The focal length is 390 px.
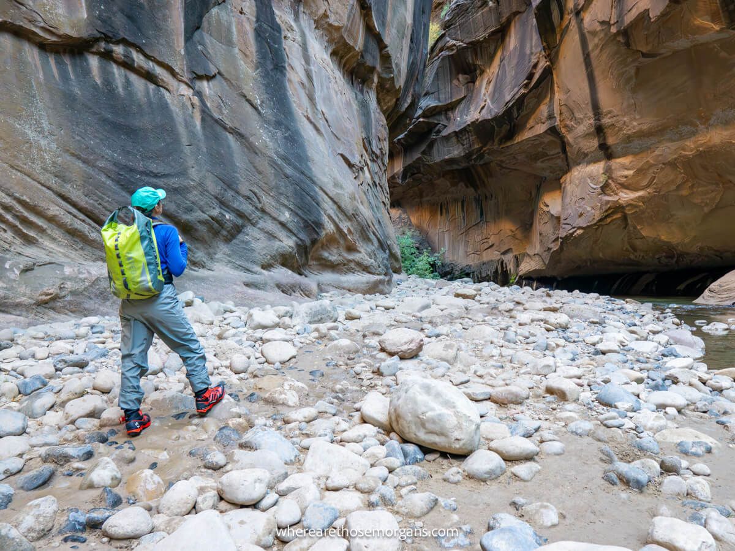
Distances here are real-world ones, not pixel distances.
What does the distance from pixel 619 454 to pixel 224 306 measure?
338 cm

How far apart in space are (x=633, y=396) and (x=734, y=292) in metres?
8.03

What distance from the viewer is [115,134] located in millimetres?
4027

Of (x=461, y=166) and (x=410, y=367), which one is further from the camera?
(x=461, y=166)

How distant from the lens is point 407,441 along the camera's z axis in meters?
1.74

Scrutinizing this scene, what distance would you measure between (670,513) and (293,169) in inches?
204

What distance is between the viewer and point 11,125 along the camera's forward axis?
11.3 feet

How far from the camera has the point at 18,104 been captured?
3.50m

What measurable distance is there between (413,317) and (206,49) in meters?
4.16

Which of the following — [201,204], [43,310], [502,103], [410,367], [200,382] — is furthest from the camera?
[502,103]

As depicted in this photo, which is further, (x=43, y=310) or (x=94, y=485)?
(x=43, y=310)

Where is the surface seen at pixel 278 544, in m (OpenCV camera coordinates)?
(-0.27, 0.80, 1.16)

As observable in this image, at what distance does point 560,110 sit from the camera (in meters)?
10.6

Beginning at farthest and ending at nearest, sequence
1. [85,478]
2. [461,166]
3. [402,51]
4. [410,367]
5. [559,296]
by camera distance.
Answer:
1. [461,166]
2. [402,51]
3. [559,296]
4. [410,367]
5. [85,478]

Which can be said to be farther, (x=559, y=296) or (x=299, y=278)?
(x=559, y=296)

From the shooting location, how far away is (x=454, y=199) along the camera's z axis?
60.8 feet

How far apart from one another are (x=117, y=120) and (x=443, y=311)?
4148 millimetres

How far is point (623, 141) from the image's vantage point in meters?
9.42

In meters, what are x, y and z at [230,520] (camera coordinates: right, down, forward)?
(-0.42, 0.75, 1.20)

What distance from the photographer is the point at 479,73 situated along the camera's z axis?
45.8ft

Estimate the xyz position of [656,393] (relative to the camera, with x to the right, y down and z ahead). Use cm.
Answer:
(162, 66, 219)

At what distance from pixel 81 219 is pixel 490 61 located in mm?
13690

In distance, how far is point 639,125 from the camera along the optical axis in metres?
8.98
